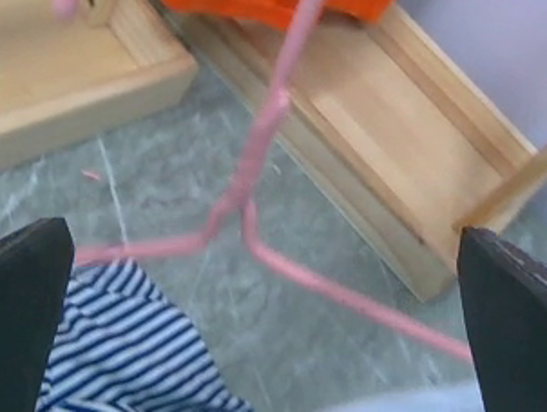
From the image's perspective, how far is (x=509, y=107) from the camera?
78.9 cm

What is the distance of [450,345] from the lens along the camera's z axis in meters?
0.626

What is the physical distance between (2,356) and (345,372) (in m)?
0.468

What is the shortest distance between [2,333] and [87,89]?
43.3cm

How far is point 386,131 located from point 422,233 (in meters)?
0.159

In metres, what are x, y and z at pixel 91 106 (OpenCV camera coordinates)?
(-0.135, -0.075, 0.528)

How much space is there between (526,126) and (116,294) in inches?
20.46

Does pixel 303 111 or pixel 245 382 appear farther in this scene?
pixel 303 111

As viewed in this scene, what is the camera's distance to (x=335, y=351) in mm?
570

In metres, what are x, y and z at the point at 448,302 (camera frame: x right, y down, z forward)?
(0.160, 0.087, 0.651)

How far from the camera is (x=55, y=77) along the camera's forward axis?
1.892ft

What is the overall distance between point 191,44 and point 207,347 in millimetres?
293

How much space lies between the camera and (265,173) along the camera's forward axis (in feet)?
2.070

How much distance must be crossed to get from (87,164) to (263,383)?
0.214 metres

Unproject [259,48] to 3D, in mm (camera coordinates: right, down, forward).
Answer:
(-12, -143, 635)

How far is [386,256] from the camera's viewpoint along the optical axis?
636mm

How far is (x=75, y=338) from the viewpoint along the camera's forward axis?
43.8 cm

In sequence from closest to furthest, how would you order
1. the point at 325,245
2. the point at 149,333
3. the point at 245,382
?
the point at 149,333 < the point at 245,382 < the point at 325,245

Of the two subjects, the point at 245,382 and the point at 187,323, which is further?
the point at 245,382

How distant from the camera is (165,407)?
45.3 cm

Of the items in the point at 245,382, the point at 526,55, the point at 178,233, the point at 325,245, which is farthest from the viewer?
the point at 526,55

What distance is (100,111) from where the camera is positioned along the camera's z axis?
544 mm
